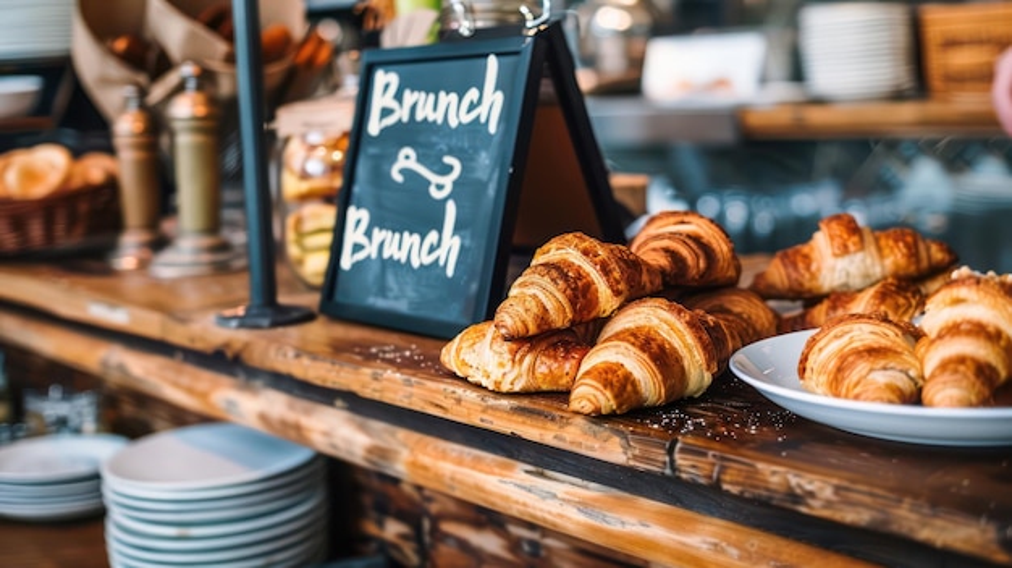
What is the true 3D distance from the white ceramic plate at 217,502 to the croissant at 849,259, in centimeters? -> 63.3 cm
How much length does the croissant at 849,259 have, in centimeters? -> 15.2 cm
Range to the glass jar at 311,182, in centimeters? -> 168.3 cm
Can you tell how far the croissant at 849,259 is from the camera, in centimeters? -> 130.6 cm
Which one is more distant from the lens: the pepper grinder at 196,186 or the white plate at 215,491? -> The pepper grinder
